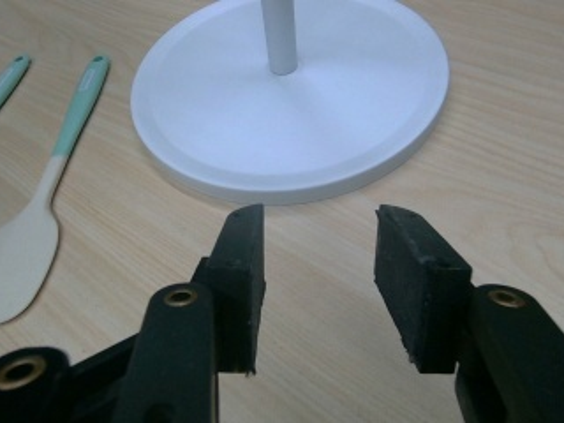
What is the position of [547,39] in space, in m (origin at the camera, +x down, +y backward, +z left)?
(-0.117, -0.256, -0.180)

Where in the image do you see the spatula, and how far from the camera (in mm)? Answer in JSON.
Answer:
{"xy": [37, 212], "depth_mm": 221}

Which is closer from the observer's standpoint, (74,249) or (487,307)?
(487,307)

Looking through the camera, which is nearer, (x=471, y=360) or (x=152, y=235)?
(x=471, y=360)

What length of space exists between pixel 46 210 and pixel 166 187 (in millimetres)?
70

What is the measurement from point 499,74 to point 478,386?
236mm

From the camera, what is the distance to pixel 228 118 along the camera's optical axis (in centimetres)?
23.5

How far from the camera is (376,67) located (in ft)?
0.800

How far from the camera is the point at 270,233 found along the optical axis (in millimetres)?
200

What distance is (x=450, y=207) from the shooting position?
195 mm

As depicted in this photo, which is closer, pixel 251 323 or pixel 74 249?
pixel 251 323

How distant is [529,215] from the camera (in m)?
0.188

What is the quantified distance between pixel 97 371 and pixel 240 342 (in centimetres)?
2.6

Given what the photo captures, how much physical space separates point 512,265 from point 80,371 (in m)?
0.180

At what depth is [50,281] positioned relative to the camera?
200 mm

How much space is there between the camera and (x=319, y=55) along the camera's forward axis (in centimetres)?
25.8

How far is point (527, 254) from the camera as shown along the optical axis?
0.177 m

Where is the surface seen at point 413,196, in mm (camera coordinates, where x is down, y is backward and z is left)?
(-8, -201, -69)
